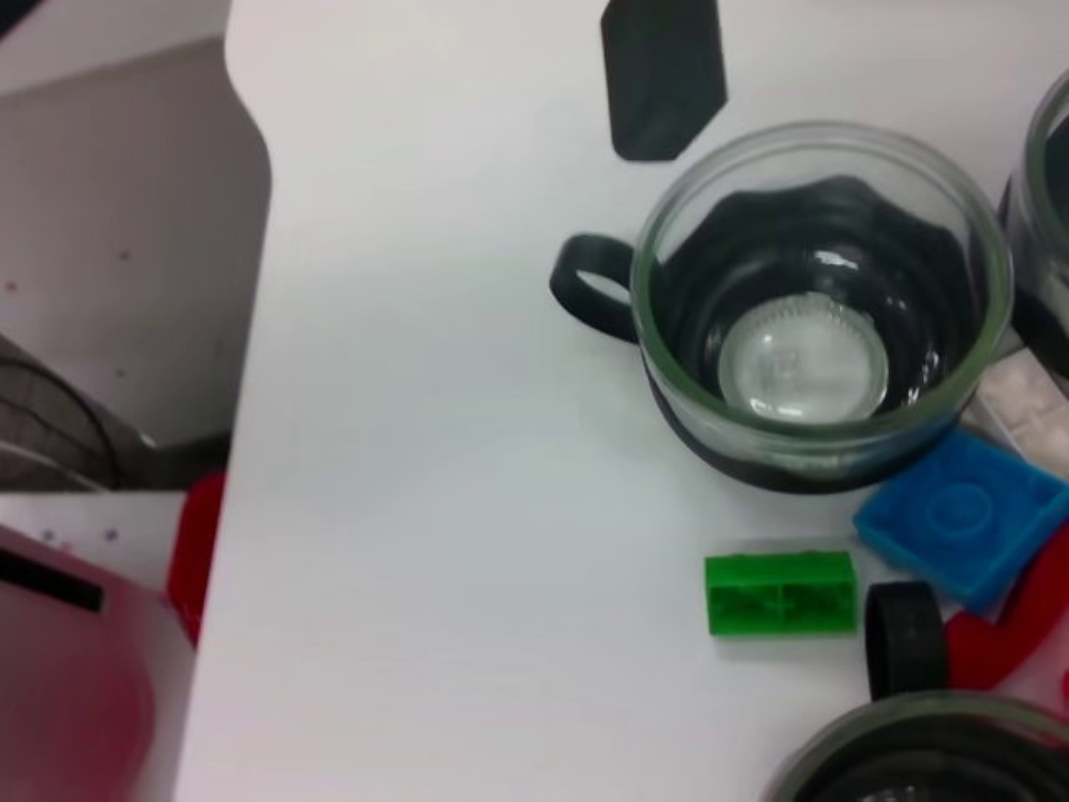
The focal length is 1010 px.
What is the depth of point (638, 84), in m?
0.301
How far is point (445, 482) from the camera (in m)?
0.262
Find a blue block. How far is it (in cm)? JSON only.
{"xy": [959, 518], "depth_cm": 22.3}
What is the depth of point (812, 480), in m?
0.222
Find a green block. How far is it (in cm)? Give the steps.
Location: (779, 595)
Edges: (707, 595), (857, 591)
Span in pixels = √((857 - 707)² + (595 - 591)²) = 150 px
Physical span ≈ 3.2 cm
Depth = focal length · physical span / span in pixels = 1010 · 3.2 / 150 = 21.5 cm
